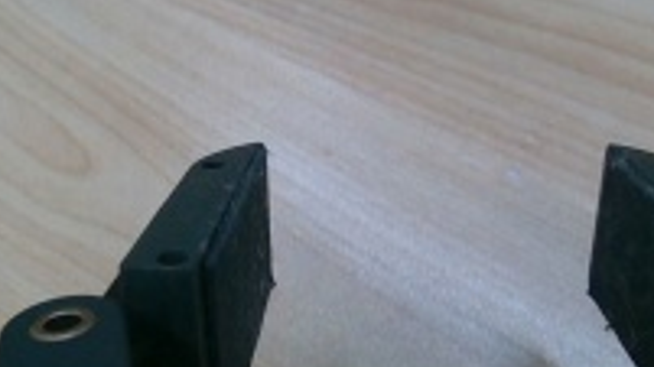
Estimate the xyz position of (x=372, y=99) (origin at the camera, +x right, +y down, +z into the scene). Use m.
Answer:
(0.010, -0.018, 0.153)

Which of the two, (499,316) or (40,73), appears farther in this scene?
(40,73)

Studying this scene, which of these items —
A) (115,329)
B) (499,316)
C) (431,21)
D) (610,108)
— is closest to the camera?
(115,329)

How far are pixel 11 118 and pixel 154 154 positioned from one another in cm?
3.5

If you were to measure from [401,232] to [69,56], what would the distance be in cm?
9.1

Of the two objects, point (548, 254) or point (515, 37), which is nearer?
point (548, 254)

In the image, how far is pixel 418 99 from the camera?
0.152m

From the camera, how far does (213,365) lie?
73mm

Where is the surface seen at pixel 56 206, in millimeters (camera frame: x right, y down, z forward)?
(-53, 4, 144)

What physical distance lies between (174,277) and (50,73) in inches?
4.48

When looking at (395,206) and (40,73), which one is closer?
(395,206)

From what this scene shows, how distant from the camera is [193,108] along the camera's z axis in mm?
156

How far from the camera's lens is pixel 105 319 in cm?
6.8

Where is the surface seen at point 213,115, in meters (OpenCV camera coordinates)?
(-0.024, -0.015, 0.155)

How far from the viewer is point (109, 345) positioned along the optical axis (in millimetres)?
64

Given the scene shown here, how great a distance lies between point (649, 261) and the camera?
0.083m

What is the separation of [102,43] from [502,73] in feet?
0.307

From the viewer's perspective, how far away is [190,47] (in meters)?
0.167

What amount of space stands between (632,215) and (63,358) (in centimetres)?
6.7

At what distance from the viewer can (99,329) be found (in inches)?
2.62

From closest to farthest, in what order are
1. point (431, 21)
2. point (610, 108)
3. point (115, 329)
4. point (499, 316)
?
point (115, 329) → point (499, 316) → point (610, 108) → point (431, 21)

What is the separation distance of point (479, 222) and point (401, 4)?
64 millimetres

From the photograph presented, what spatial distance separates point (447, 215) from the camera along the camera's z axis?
13.5cm
